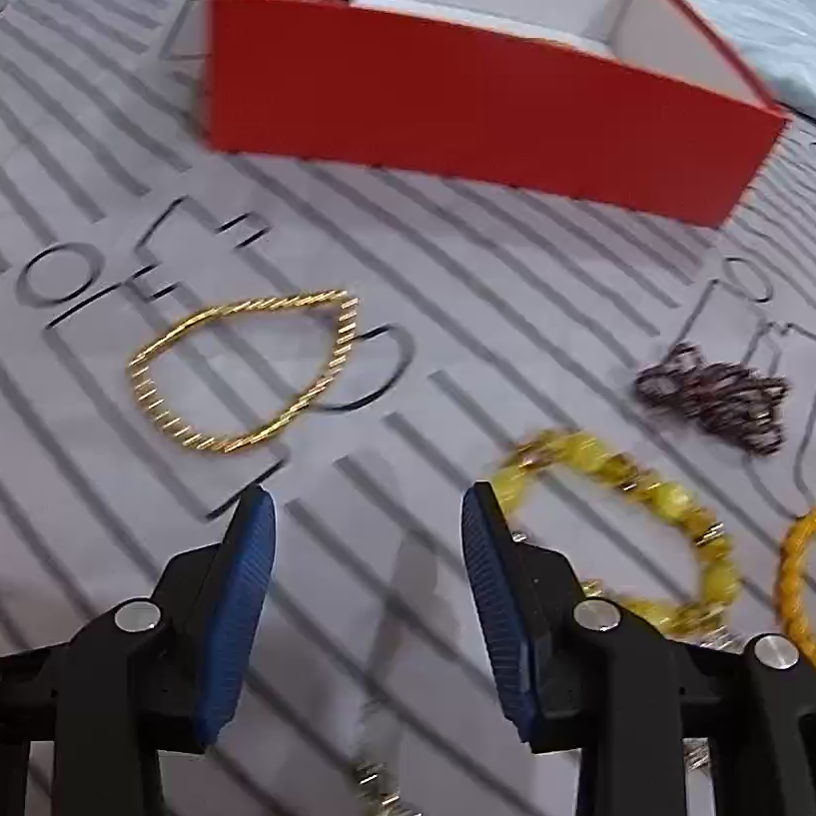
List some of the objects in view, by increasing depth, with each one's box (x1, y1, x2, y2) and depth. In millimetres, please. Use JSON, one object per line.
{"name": "gold chain bracelet", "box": [491, 429, 741, 637], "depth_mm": 144}
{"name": "gold chain bracelet", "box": [128, 289, 358, 453], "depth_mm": 181}

